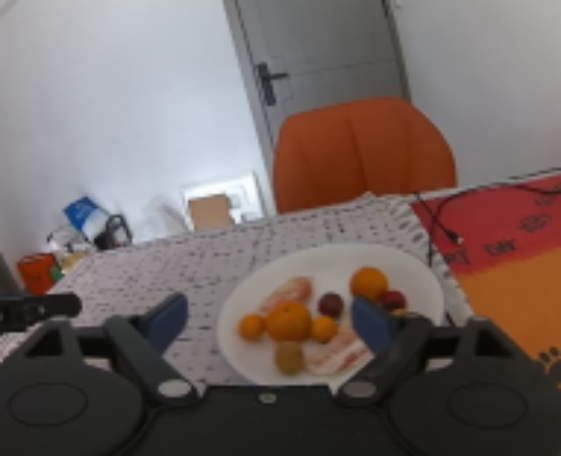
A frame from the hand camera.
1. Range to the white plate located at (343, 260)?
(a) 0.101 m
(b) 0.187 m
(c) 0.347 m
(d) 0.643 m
(c) 0.347 m
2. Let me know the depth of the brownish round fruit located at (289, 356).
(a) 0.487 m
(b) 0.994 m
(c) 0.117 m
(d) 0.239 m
(d) 0.239 m
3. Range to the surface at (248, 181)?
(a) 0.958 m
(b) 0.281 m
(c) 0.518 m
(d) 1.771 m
(d) 1.771 m
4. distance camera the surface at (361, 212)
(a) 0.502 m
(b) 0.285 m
(a) 0.502 m
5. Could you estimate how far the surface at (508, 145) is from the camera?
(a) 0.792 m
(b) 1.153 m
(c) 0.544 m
(a) 0.792 m
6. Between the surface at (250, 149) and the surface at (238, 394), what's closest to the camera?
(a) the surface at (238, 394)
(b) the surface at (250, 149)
(a) the surface at (238, 394)
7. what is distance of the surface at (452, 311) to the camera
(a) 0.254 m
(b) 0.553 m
(a) 0.254 m
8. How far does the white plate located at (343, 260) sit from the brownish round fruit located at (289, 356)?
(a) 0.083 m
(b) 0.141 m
(b) 0.141 m
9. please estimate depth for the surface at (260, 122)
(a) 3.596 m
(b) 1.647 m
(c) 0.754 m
(b) 1.647 m
